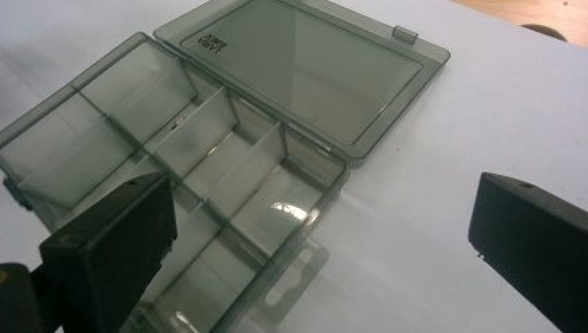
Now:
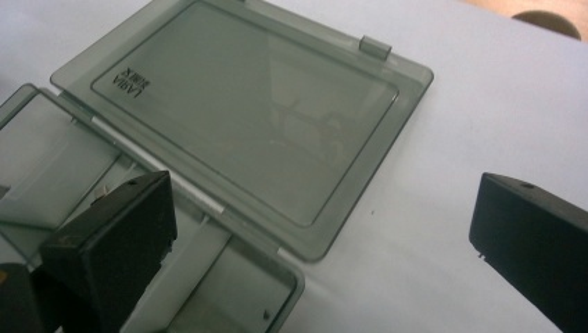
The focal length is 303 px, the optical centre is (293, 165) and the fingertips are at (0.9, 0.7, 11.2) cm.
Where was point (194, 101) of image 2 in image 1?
[261, 60]
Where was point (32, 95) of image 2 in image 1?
[142, 40]
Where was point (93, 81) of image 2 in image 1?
[182, 40]
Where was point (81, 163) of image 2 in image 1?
[168, 97]
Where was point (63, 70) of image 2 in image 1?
[163, 27]
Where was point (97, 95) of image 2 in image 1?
[186, 48]
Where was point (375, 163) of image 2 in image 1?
[400, 109]
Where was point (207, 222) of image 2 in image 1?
[279, 125]
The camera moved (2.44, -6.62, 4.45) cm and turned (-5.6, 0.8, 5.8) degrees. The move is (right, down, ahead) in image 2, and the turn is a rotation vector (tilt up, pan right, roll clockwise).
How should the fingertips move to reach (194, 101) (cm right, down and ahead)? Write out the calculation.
Same point in image 1: (261, 60)
Lens distortion: small
With the camera's turn undone = (261, 60) rotated by (5.6, -0.8, -5.8) degrees = (243, 30)
Shift in y = 30 - 101 = -71 px
Pixels from centre = 30 - 165 = -135 px
Depth = (focal length * move down - pixels from centre * move ahead) / shift = (303 * (-6.62) - (-135) * 4.45) / (-71) = (-2005.86 - (-600.75)) / (-71) = -1405.11 / (-71) = 19.8 cm
Right of the camera = (x - centre x) * depth / focal length = (194 - 293) * 19.8 / 303 = -6.5 cm
Down from the camera = (y - centre y) * depth / focal length = (101 - 165) * 19.8 / 303 = -4.2 cm
Offset = (right, down, depth) - fingertips = (-6.5, -4.2, 19.8) - (0.9, 0.7, 11.2) = (-7.4, -4.9, 8.6) cm
Is that point where the fingertips would close? no
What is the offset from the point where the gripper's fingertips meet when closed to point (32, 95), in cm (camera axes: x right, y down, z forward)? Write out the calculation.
Same point in image 1: (142, 40)
Lens distortion: small
With the camera's turn undone = (142, 40) rotated by (5.6, -0.8, -5.8) degrees = (116, 20)
Shift in x = 116 - 32 = 84 px
Pixels from centre = 116 - 293 = -177 px
Depth = (focal length * move right - pixels from centre * move ahead) / shift = (303 * 2.44 - (-177) * 4.45) / 84 = (739.32 - (-787.65)) / 84 = 1526.97 / 84 = 18.2 cm
Right of the camera ≈ -15.9 cm
Down from the camera ≈ -4.3 cm
Offset = (right, down, depth) - fingertips = (-15.9, -4.3, 18.2) - (0.9, 0.7, 11.2) = (-16.8, -5.0, 7.0) cm
Is that point where the fingertips would close? no
